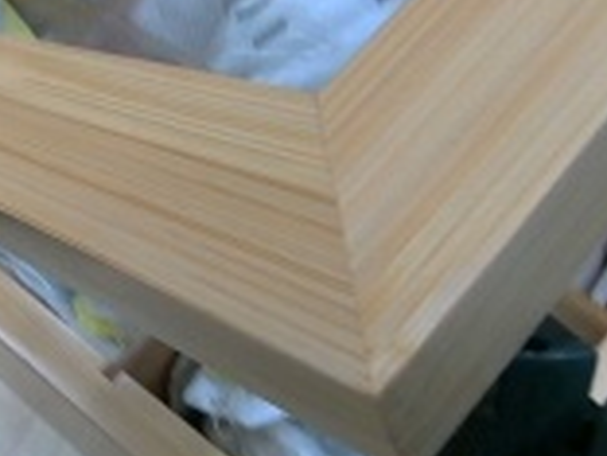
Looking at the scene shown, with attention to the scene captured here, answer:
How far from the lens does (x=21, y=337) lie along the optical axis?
167 millimetres

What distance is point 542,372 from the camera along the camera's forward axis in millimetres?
88

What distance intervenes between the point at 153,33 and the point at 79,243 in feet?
0.439

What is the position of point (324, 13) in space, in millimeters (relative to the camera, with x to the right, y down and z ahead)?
(4, -52, 220)

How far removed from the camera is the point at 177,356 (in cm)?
18.4

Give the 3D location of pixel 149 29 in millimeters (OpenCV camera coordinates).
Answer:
(-40, -52, 222)

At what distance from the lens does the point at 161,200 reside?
0.323ft

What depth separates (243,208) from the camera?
94mm

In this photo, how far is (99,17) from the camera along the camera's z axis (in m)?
0.215

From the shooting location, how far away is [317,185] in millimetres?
93

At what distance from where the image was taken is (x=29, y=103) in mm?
130

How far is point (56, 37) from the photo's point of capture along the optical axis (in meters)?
0.216

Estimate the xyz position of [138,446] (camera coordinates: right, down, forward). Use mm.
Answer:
(-31, 42, 157)
